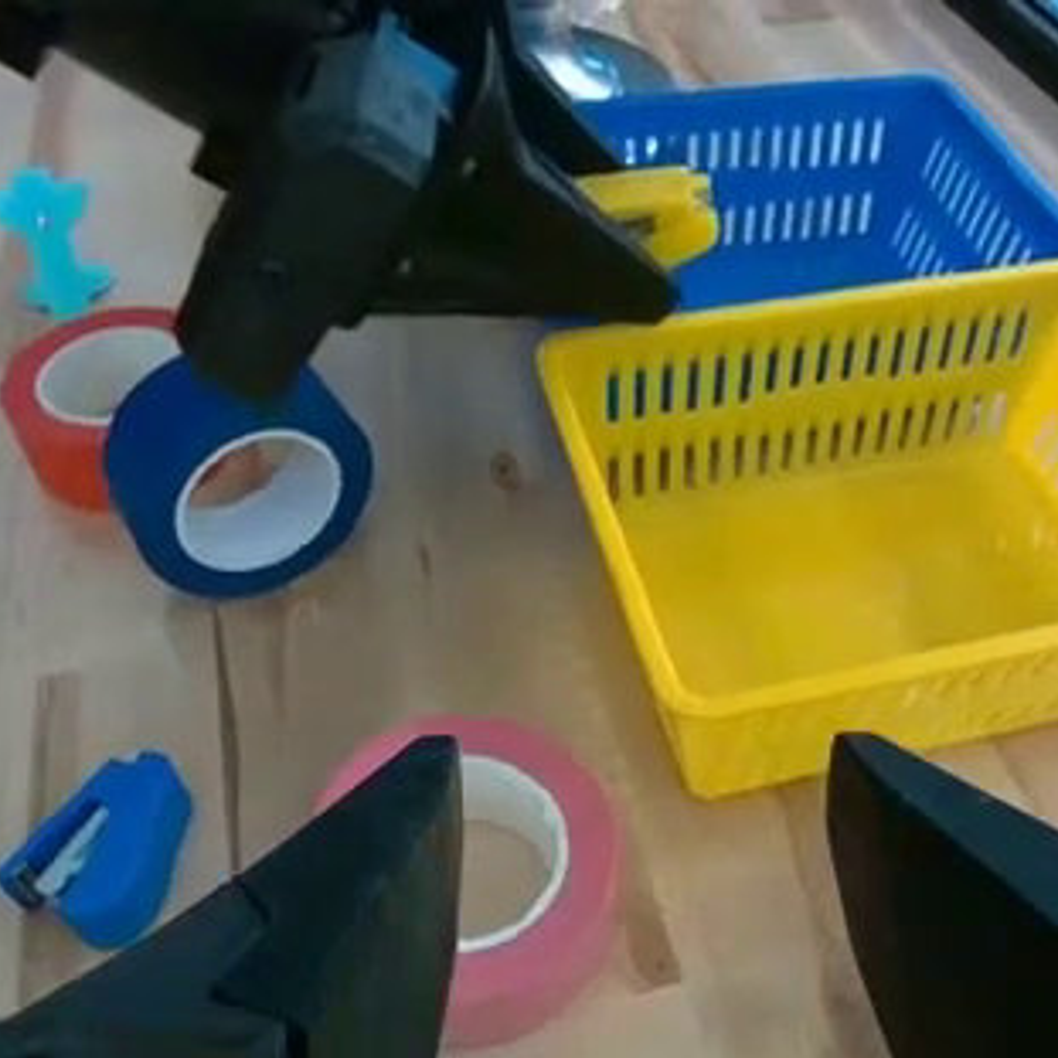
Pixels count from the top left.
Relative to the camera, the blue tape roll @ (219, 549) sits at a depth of 27.8 cm.
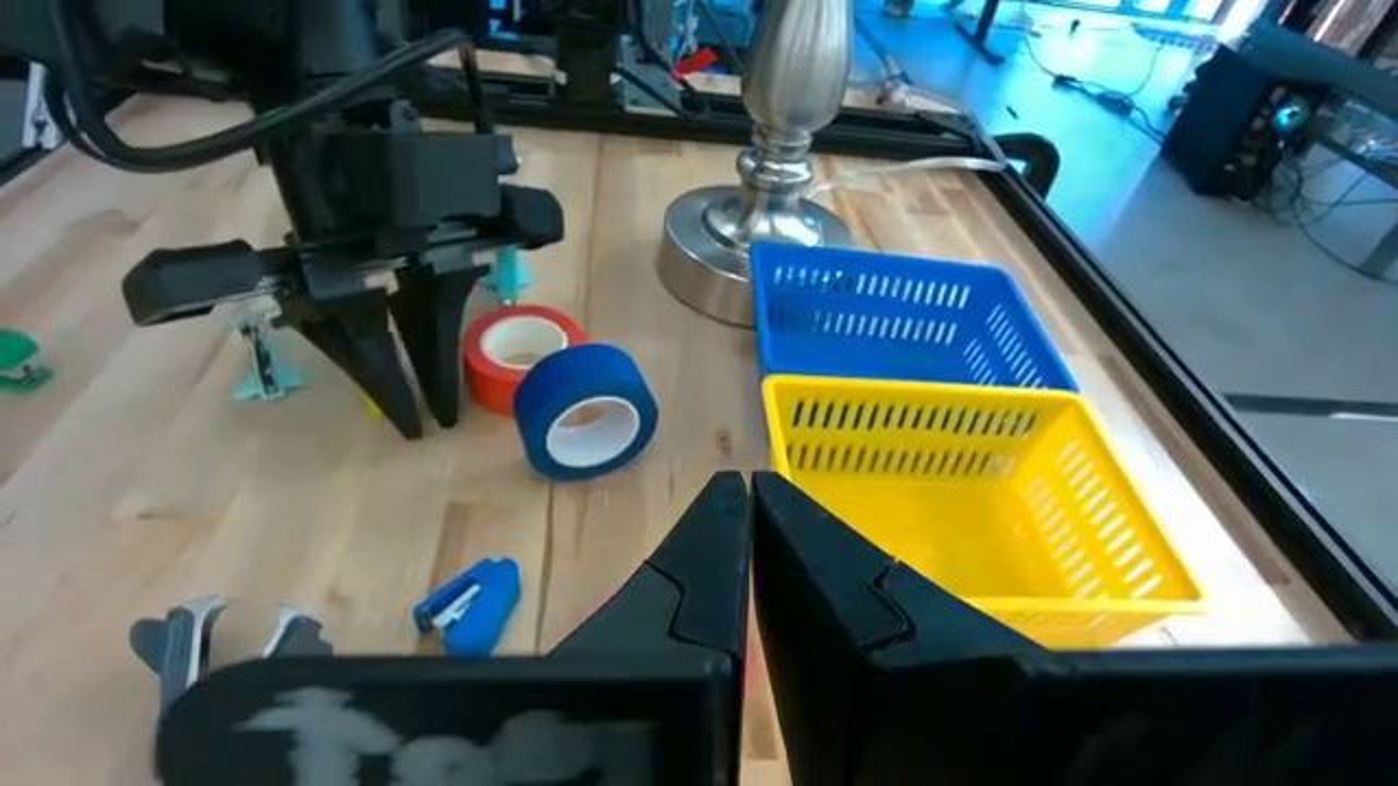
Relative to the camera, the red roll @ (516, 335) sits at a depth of 37.4 cm.
